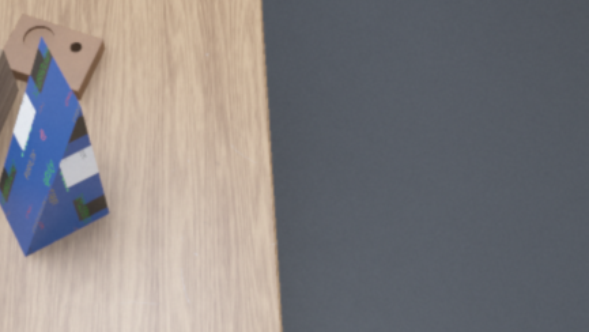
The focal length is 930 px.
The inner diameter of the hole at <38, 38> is 0.027 m.
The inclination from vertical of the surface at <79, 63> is 90 degrees.
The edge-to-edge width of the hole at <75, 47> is 0.011 m.
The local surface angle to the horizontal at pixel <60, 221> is 90 degrees.
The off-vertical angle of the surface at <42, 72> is 21 degrees.
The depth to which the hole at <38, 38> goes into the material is 0.004 m.
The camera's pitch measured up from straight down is 24 degrees.
